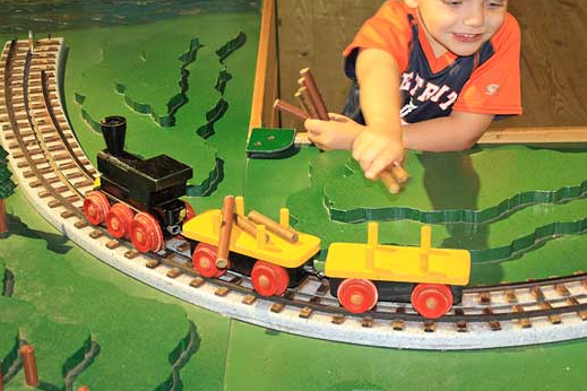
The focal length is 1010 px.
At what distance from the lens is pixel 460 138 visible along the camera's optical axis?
2.64 meters

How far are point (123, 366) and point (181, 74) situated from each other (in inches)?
56.4

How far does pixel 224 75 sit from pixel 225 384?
1.52 metres

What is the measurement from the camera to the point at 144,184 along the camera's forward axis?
2220 mm

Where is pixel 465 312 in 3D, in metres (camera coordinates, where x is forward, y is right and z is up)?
(2.10, 0.36, -0.24)

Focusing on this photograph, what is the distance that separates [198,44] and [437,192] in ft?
4.27

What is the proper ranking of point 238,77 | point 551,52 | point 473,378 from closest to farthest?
point 473,378, point 238,77, point 551,52

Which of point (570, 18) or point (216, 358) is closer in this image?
point (216, 358)

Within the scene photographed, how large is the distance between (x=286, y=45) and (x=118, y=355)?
381 centimetres

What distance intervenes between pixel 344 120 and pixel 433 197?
0.29m

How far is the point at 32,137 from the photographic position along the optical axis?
2841 mm

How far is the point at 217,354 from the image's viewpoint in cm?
203

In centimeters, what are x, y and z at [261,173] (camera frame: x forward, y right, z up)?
(261, -8, 6)

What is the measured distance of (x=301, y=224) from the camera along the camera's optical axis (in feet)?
7.79

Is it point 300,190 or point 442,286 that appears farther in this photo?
point 300,190

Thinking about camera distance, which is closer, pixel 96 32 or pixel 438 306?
pixel 438 306

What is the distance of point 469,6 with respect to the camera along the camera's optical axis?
2.21m

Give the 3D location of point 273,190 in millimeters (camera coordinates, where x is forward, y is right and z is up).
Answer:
(2537, -51, 13)

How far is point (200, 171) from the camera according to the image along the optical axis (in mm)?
2678

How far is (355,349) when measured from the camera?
204cm

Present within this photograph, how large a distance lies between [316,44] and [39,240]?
343 cm

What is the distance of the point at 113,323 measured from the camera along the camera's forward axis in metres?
2.09

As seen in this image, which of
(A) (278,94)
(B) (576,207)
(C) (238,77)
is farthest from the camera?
(A) (278,94)
